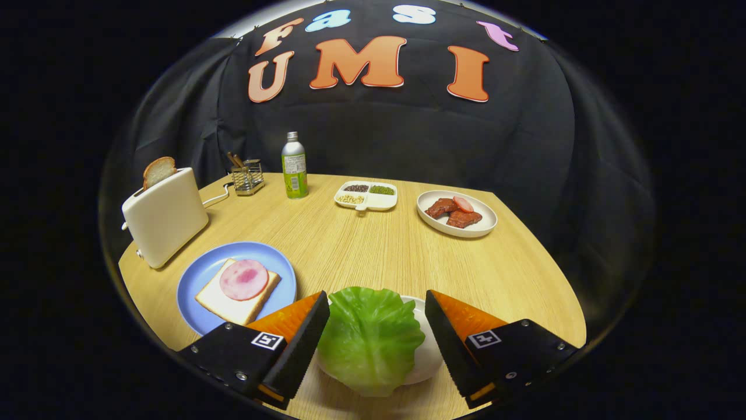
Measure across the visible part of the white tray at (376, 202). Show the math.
True span ≈ 16.4 cm
Edge pixels: (335, 192), (397, 199)
Apparent span = sqrt((397 - 335)^2 + (199 - 192)^2) = 62 px
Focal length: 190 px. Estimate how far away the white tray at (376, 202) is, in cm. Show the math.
Distance = focal length * true span / apparent span = 190 * 16.4 / 62 = 50.3 cm
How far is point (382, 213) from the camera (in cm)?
44.2
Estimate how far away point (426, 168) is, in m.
0.681
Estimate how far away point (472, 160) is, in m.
0.630
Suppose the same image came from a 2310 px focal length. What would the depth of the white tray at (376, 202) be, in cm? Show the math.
Distance = focal length * true span / apparent span = 2310 * 16.4 / 62 = 611.0 cm
